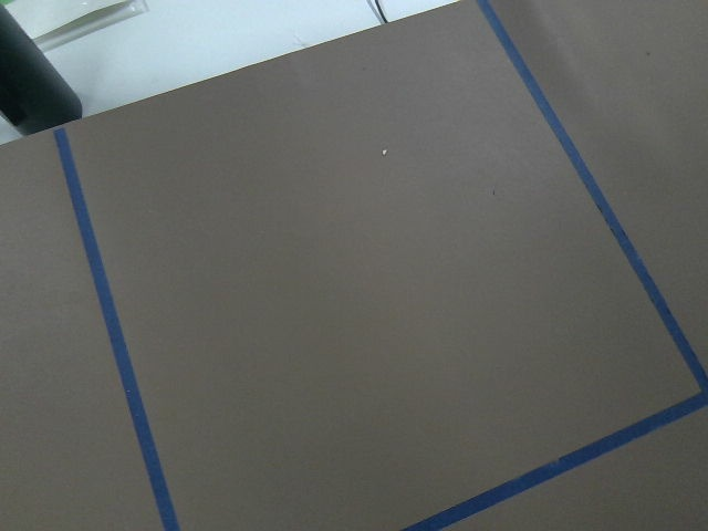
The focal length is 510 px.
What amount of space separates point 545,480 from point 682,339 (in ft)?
0.510

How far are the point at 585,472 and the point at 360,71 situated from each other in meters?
0.371

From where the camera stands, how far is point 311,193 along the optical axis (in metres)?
0.424

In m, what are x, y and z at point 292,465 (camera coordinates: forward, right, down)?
(0.364, -0.044, 0.139)

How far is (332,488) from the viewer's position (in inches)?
14.15

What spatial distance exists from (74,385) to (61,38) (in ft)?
1.341

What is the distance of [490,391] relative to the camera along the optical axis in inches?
15.03

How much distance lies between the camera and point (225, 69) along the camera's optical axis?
21.98 inches

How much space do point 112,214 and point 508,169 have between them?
0.328m

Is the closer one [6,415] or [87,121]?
[6,415]

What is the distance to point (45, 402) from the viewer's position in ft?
1.222

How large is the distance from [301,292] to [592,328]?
22.7cm

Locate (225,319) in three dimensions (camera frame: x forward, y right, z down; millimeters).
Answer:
(393, -99, 39)

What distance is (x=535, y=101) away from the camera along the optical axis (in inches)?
17.93

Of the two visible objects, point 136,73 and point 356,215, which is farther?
point 136,73

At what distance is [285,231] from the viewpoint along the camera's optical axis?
1.358ft

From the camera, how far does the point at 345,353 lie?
38.7 centimetres

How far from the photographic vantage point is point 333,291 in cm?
40.1

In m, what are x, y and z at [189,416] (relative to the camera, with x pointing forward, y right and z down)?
(0.372, -0.119, 0.107)

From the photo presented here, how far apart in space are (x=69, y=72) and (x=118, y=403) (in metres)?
0.386

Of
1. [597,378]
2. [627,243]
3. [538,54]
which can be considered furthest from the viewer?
[538,54]

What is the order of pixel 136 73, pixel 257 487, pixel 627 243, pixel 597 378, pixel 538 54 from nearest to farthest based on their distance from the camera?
1. pixel 257 487
2. pixel 597 378
3. pixel 627 243
4. pixel 538 54
5. pixel 136 73
